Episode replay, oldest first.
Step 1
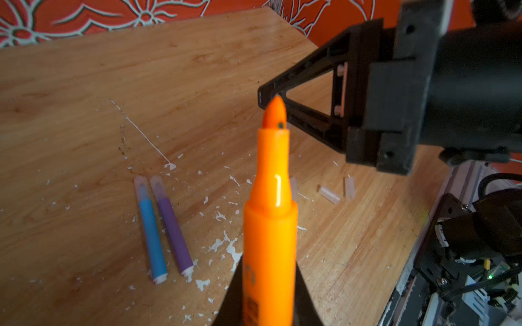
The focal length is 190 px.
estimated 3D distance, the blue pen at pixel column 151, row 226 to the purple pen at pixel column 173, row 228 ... 27 millimeters
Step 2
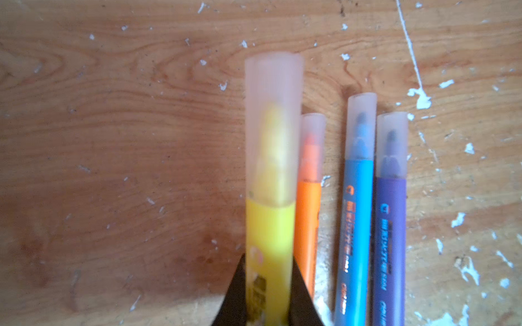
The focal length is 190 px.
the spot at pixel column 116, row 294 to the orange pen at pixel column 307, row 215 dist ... 113 millimeters
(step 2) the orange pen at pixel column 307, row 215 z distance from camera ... 102 millimeters
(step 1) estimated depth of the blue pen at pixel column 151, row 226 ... 246 millimeters
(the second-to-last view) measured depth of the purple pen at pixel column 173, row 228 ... 251 millimeters
